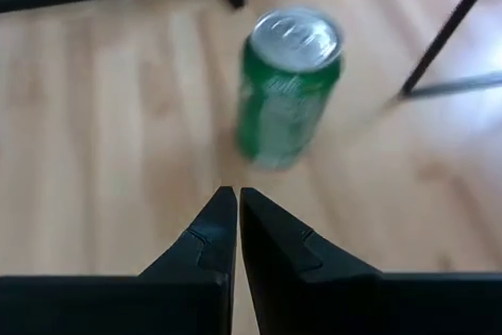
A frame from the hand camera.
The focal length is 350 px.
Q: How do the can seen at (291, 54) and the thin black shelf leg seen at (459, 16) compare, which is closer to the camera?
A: The can.
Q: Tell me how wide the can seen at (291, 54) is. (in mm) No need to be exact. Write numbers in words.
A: Fifty-seven millimetres.
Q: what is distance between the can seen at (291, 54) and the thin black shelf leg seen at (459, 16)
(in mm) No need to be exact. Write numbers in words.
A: One hundred fifty-one millimetres.
